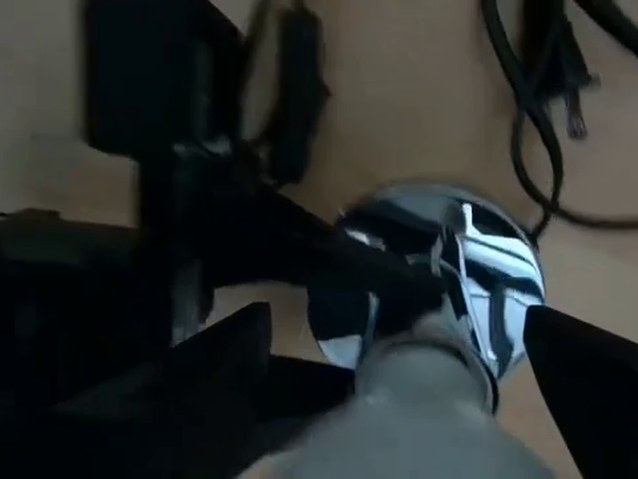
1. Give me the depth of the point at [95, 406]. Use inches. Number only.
2.3
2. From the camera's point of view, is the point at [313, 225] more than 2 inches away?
Yes.
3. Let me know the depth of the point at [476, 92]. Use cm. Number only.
16.0
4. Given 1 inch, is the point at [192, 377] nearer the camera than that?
No.
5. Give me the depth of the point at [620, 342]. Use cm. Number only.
7.5
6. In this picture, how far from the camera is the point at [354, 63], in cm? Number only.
16.7
